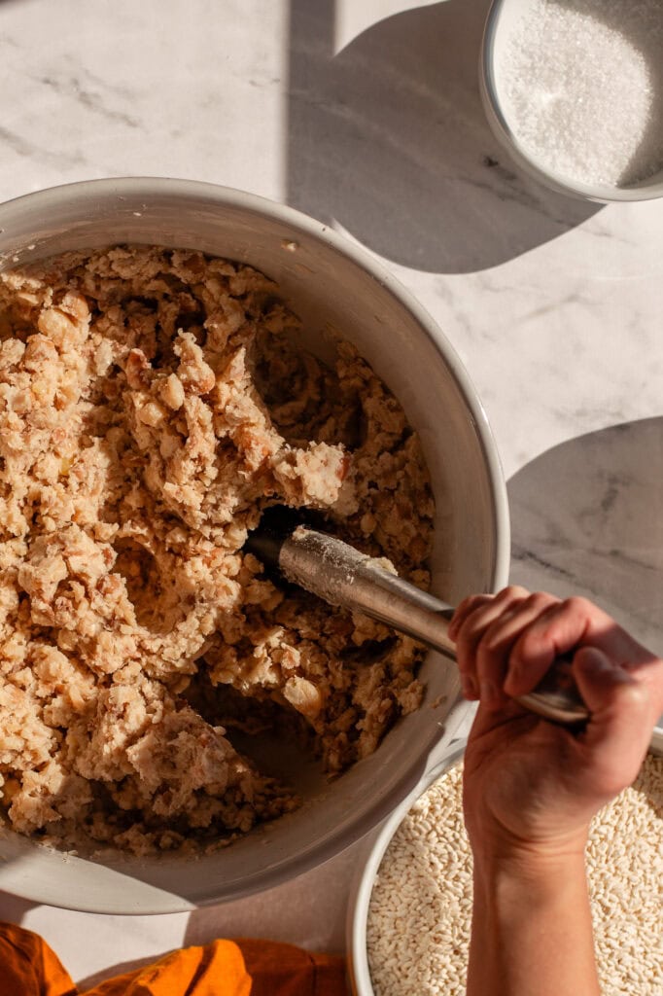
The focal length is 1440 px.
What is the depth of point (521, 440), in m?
0.887
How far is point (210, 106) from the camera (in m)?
0.857
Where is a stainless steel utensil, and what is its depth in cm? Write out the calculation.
Pixel: (391, 604)
Edges: (254, 532), (588, 714)
Apparent size = √((588 - 254)² + (714 - 532)²) = 380 px
Real size ≈ 18.5 cm
Distance from the camera = focal length · real size / apparent size = 1440 · 18.5 / 380 = 70.1 cm
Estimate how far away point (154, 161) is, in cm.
85.3
